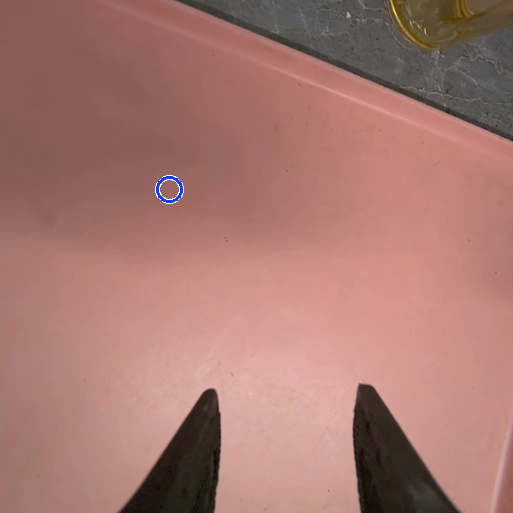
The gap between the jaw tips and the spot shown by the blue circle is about 0.13 m.
